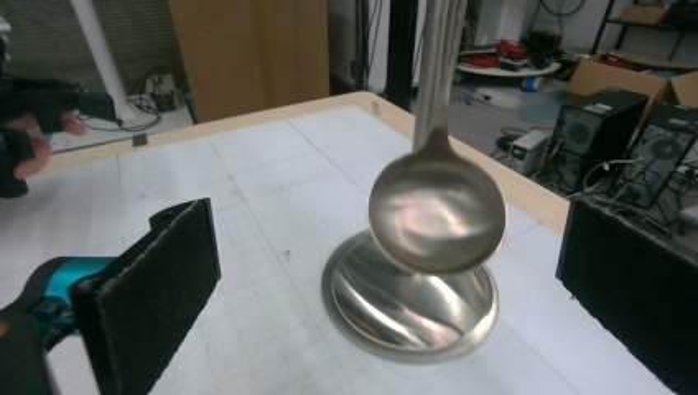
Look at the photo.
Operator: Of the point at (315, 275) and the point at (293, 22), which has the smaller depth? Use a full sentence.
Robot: Of the point at (315, 275) and the point at (293, 22), the lower depth value goes to the point at (315, 275).
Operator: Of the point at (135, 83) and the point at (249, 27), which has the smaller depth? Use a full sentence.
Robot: Of the point at (135, 83) and the point at (249, 27), the lower depth value goes to the point at (249, 27).
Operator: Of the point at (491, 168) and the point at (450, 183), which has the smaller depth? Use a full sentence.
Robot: Of the point at (491, 168) and the point at (450, 183), the lower depth value goes to the point at (450, 183).
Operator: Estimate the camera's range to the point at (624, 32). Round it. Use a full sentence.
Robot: From the lens, the point at (624, 32) is about 8 feet away.
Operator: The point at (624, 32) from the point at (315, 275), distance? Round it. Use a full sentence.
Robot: The Euclidean distance from the point at (624, 32) to the point at (315, 275) measures 11 feet.
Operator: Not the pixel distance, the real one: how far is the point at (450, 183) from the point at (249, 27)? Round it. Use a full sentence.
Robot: As the crow flies, the point at (450, 183) to the point at (249, 27) is 6 feet.
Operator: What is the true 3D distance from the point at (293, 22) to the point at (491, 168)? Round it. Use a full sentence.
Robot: A string stretched from the point at (293, 22) to the point at (491, 168) would measure 5 feet.
